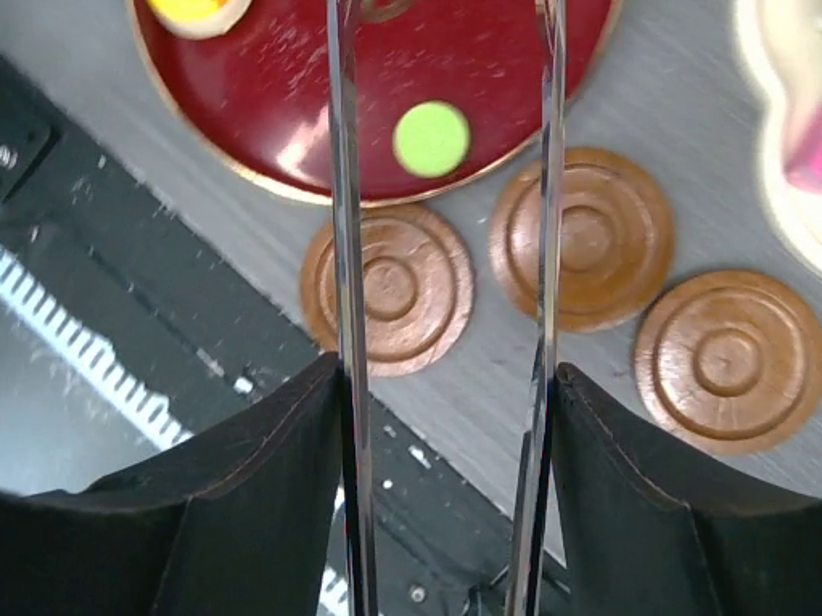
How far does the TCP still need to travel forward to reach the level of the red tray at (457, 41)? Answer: 0.278 meters.
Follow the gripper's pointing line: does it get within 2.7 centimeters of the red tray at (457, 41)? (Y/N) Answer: N.
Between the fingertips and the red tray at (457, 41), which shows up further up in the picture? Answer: The red tray at (457, 41).
